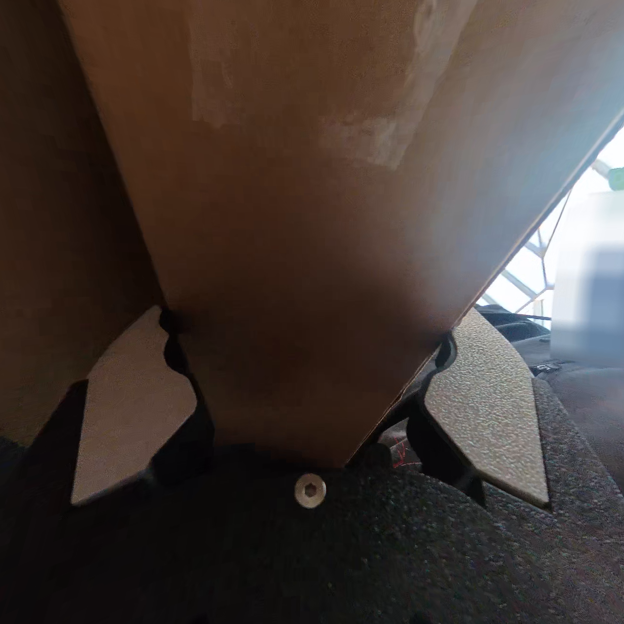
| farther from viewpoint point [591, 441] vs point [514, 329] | Point [514, 329]. |
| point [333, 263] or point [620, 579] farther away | Point [333, 263]. |
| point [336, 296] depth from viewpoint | 90 mm. |
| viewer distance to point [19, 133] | 82 mm. |
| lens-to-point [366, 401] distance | 130 mm. |
